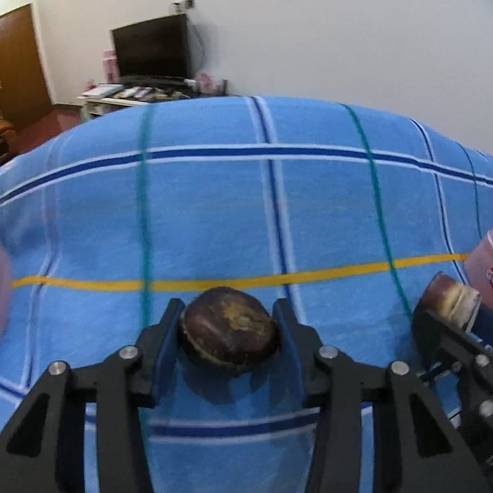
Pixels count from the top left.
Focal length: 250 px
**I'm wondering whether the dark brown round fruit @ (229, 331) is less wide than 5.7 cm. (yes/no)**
yes

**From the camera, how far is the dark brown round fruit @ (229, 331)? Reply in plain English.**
The dark brown round fruit @ (229, 331) appears at a camera distance of 9.0 cm.

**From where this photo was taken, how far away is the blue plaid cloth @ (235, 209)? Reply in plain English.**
The blue plaid cloth @ (235, 209) sits 14.6 cm from the camera.

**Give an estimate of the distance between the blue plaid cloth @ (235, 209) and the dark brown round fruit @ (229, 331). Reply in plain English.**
The blue plaid cloth @ (235, 209) and the dark brown round fruit @ (229, 331) sit about 7.7 cm from each other.

